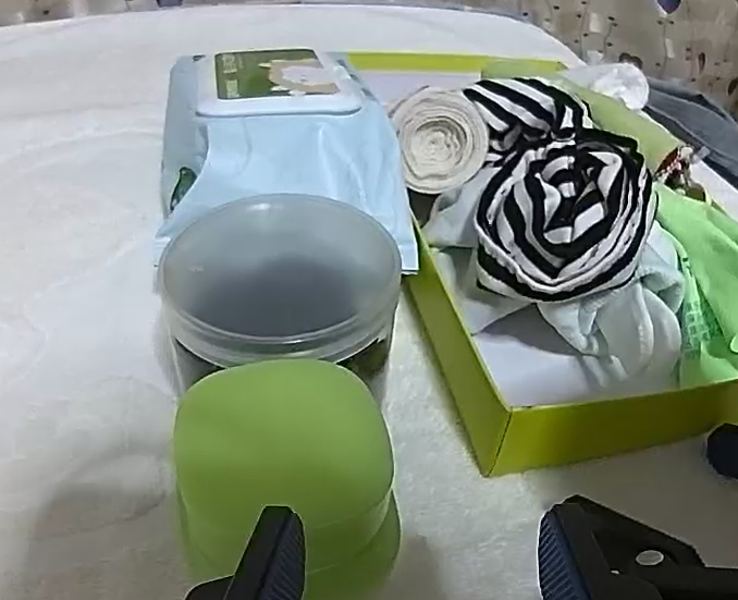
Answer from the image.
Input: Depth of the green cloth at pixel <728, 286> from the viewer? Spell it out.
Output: Two hundred thirty-eight millimetres
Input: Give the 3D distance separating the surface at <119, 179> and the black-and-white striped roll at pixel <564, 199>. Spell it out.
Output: Two hundred twenty-six millimetres
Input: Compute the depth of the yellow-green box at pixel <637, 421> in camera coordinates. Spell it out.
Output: Two hundred six millimetres
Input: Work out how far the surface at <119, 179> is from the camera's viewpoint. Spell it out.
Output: Three hundred twenty-eight millimetres
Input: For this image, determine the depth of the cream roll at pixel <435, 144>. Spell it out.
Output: Two hundred sixty-one millimetres
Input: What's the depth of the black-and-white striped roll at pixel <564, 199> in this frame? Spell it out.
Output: Two hundred eighteen millimetres
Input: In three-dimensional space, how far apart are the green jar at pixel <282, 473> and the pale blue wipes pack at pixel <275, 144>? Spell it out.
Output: One hundred thirty-seven millimetres
